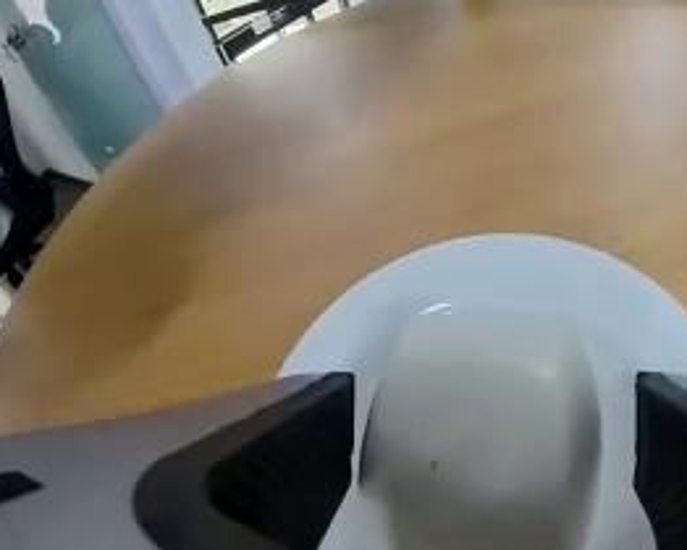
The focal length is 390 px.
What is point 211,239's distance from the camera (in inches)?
10.40

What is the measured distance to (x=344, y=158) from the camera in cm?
25.7

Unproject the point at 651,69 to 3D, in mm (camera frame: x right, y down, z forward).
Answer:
(191, -128, 177)

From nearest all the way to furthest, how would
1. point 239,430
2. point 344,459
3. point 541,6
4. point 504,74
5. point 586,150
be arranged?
1. point 239,430
2. point 344,459
3. point 586,150
4. point 504,74
5. point 541,6

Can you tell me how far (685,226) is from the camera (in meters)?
0.118

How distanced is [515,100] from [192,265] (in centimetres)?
22.6

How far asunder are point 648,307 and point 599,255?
0.088 feet

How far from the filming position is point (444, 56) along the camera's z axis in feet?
0.986

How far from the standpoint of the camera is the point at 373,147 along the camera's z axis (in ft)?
0.821

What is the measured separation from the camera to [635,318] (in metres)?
0.109

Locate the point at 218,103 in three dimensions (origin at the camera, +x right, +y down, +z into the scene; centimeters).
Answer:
(-15.4, -19.0, 45.3)

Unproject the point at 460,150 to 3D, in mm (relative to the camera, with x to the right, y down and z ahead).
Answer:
(63, -70, 210)

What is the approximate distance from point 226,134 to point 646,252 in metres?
0.362

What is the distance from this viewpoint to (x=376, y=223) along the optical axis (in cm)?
20.4

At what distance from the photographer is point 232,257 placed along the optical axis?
0.789ft

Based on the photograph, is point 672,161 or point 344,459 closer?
point 344,459

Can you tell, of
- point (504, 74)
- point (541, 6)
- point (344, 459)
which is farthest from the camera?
point (541, 6)

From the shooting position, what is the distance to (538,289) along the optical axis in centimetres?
13.3

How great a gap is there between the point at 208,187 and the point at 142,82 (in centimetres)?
85.3

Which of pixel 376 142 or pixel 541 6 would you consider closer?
pixel 376 142

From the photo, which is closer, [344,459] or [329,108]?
[344,459]

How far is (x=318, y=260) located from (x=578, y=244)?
0.124 metres

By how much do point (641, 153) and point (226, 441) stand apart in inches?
7.76
